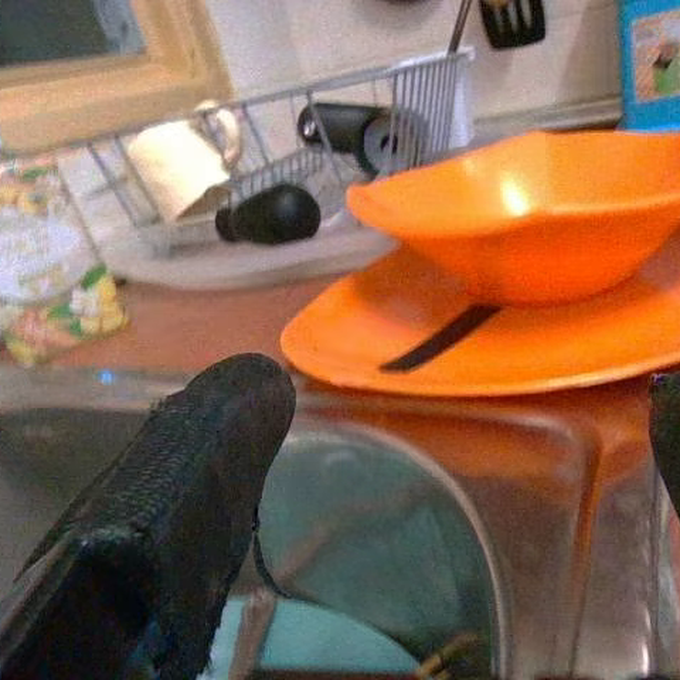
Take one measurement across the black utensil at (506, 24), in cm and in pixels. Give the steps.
Real size ≈ 7.4 cm
Opposite edges: (485, 24), (544, 24)
Size in pixels = 544 − 485 = 59 px
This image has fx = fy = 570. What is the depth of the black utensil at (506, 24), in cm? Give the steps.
Depth = focal length × real size ÷ size in pixels = 570 × 7.4 ÷ 59 = 71.5 cm
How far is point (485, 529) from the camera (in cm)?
17.5
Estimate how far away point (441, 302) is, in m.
0.310
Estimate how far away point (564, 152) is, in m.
0.363
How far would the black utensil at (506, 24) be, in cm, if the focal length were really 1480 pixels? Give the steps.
Depth = focal length × real size ÷ size in pixels = 1480 × 7.4 ÷ 59 = 185.6 cm
